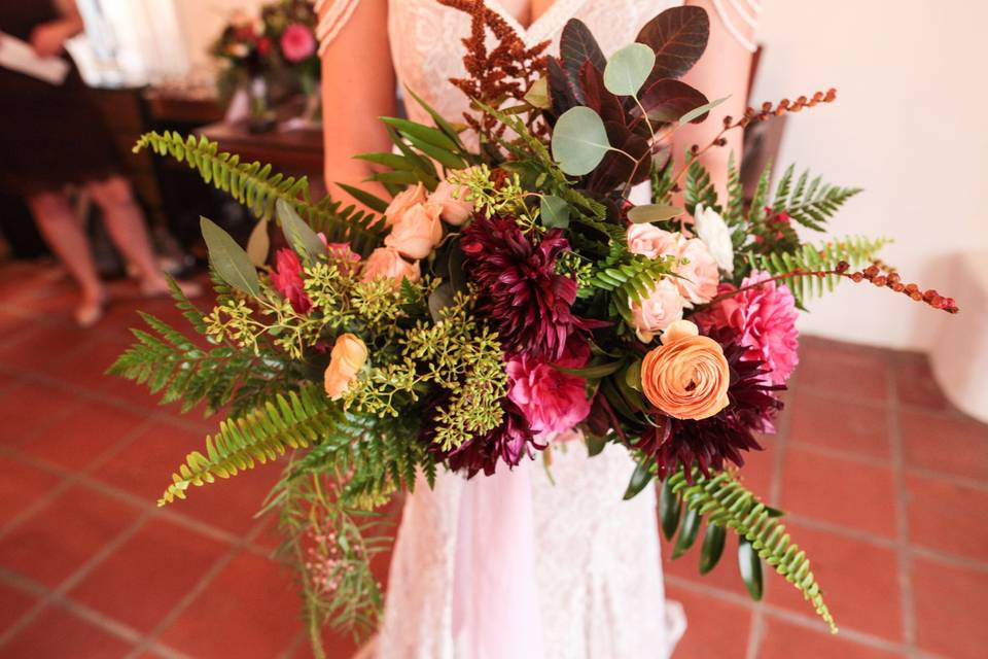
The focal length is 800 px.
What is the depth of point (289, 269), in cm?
53.5
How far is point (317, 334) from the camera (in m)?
0.512
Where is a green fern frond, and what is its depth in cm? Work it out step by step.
Position in the image: (268, 188)
Edge pixels: (142, 135), (381, 238)
Span in the image = sqrt((381 - 142)**2 + (238 - 135)**2) = 260 px
Real span ~ 18.5 cm
Distance from the camera = focal length * real span / span in the image = 800 * 18.5 / 260 = 56.9 cm
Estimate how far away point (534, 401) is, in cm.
51.7
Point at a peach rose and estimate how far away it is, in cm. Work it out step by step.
Position in the image: (686, 374)
Edge pixels: (670, 324), (701, 418)
Span in the image = sqrt((701 - 670)**2 + (418 - 324)**2) = 99 px
Real span ~ 5.6 cm
Distance from the camera = focal length * real span / span in the image = 800 * 5.6 / 99 = 45.3 cm
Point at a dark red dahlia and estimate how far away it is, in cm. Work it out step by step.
Position in the image: (718, 426)
Edge pixels: (659, 472), (767, 380)
Span in the image = sqrt((767 - 659)**2 + (472 - 380)**2) = 142 px
Real span ~ 8.8 cm
Distance from the camera = focal length * real span / span in the image = 800 * 8.8 / 142 = 49.6 cm
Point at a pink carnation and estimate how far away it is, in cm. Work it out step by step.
Position in the image: (760, 323)
Edge pixels: (724, 284), (796, 363)
Span in the image = sqrt((796 - 724)**2 + (363 - 284)**2) = 107 px
Real span ~ 7.0 cm
Distance from the camera = focal length * real span / span in the image = 800 * 7.0 / 107 = 52.3 cm
